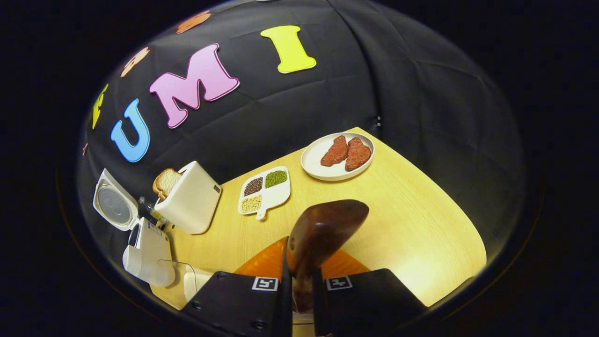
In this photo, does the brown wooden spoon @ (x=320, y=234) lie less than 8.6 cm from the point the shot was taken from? Yes.
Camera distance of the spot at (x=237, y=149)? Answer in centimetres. 57.1 cm.
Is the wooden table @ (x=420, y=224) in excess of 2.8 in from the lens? Yes.
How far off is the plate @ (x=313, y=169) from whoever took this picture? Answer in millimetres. 391 mm.
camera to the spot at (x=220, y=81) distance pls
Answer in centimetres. 39.5 cm.
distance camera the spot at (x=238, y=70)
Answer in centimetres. 39.5 cm.
